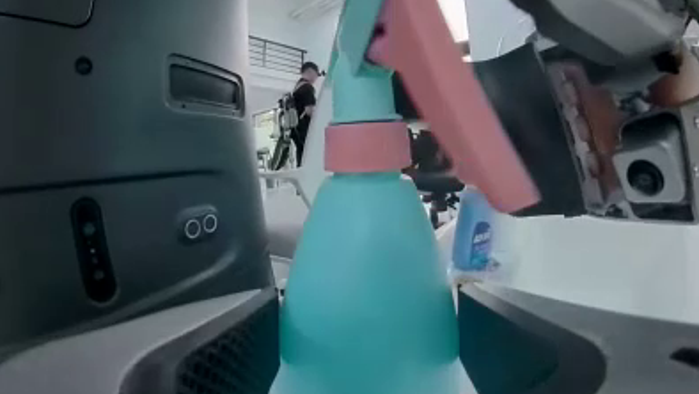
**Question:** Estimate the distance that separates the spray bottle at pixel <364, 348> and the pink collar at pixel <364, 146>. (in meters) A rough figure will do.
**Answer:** ~0.06 m

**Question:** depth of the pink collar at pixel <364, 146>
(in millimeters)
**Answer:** ~79 mm

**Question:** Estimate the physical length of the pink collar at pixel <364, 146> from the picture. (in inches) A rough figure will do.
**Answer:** ~1 in

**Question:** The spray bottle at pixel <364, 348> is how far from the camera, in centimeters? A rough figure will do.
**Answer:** ~7 cm

